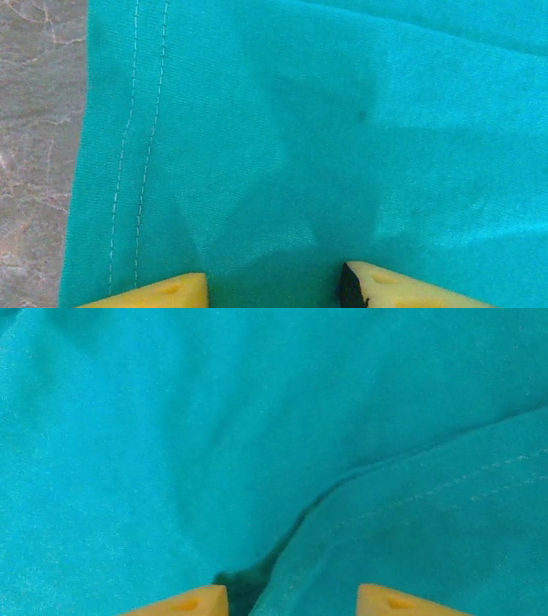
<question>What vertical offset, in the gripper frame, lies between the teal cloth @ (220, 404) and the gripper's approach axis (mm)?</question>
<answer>36 up</answer>
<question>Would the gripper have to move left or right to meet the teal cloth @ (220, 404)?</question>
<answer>left</answer>
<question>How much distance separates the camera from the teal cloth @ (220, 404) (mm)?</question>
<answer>118</answer>
